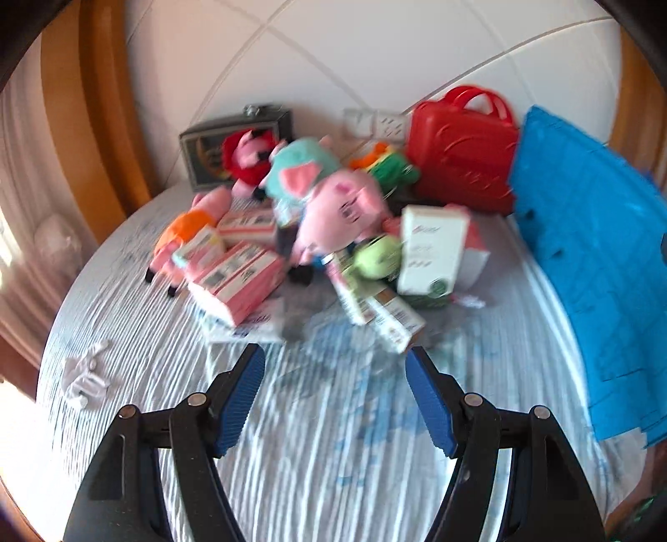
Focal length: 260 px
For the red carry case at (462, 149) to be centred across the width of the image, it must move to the left.
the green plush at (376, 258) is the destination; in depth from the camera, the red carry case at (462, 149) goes closer
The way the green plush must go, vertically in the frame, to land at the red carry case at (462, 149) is up.
